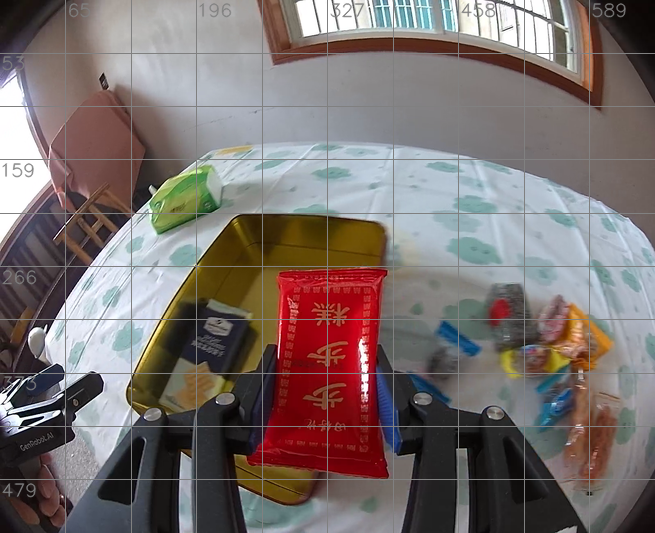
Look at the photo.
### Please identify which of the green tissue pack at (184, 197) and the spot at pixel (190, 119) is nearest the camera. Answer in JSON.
{"answer": "green tissue pack at (184, 197)"}

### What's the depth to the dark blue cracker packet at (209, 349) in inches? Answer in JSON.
{"answer_in": 8}

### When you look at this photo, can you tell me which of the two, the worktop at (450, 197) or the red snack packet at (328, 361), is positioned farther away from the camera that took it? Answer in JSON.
{"answer": "worktop"}

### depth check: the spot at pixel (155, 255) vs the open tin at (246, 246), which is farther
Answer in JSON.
{"answer": "spot at pixel (155, 255)"}

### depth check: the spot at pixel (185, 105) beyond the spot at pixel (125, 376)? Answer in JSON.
{"answer": true}

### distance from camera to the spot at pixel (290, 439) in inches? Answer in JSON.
{"answer_in": 4}

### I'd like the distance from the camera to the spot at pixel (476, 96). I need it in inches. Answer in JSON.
{"answer_in": 26}

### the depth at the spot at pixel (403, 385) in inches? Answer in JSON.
{"answer_in": 3}

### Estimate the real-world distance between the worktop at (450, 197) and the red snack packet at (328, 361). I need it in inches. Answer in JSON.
{"answer_in": 13}

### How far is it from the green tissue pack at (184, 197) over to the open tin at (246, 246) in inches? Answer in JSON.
{"answer_in": 7}

